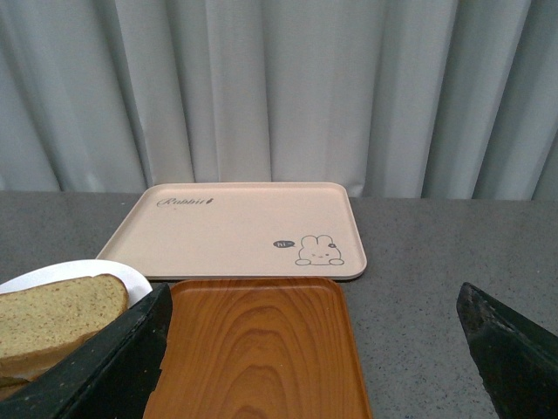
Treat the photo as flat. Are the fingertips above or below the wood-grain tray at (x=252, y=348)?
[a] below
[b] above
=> b
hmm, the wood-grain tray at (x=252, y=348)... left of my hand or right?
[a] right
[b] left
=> b
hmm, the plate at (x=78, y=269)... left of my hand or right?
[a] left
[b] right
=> a
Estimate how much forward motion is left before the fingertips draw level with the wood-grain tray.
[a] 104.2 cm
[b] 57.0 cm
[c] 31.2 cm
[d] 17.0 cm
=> d
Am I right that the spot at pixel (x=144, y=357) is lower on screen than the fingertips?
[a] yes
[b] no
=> a
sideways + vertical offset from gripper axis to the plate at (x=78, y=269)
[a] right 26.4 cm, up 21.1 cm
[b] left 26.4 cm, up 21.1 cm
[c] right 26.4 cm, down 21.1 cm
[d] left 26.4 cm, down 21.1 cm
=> d
